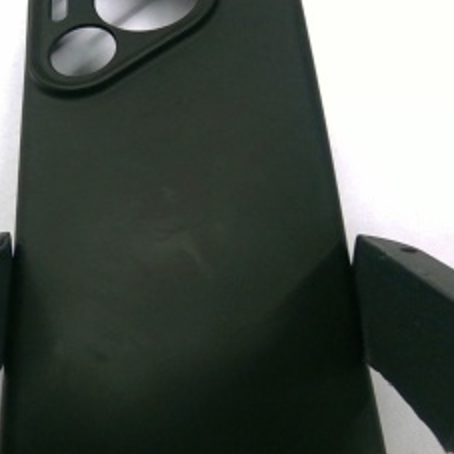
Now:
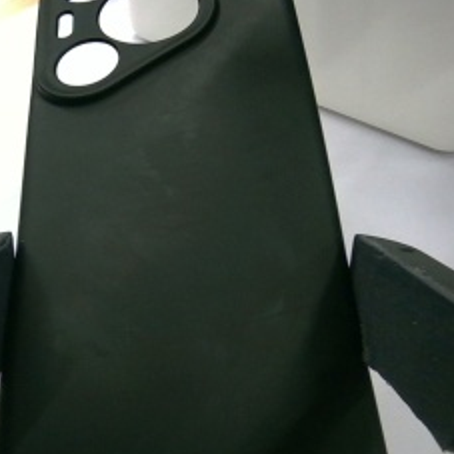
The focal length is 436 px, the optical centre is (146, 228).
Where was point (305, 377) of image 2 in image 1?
moved
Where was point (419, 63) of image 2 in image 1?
out of view
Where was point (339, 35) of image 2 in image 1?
out of view
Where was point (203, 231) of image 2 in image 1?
moved
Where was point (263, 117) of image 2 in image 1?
moved
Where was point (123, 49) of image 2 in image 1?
moved
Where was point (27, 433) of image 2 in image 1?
on the gripper
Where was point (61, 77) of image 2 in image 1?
moved
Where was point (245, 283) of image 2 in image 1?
moved
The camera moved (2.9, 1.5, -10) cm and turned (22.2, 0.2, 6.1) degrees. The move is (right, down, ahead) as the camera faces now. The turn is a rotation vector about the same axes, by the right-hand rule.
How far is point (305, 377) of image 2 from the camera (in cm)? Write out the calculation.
Same point in image 1: it moved, so can't triangulate
Estimated depth ≈ 8.2 cm
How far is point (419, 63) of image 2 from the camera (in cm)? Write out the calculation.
Same point in image 1: out of view, so can't triangulate
Estimated depth ≈ 23.6 cm
